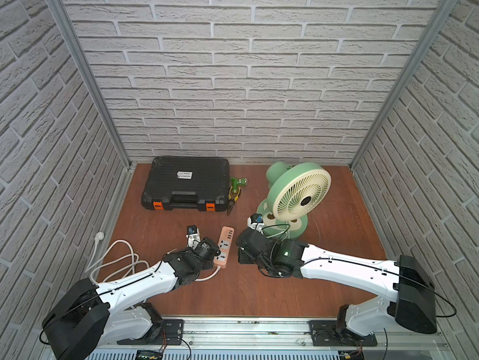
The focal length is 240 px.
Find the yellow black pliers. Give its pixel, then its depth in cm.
(232, 200), 107.0 cm
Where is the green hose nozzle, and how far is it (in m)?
(242, 182), 1.115 m
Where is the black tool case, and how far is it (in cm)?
(179, 183), 105.5 cm
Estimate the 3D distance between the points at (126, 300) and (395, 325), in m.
0.566
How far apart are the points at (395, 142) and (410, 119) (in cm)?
10.7
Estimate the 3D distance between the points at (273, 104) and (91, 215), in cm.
88.2
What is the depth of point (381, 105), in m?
1.006
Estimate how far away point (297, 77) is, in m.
0.921
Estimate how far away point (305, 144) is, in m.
1.176
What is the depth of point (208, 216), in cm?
103.2
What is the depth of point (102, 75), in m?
0.906
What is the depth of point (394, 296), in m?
0.431
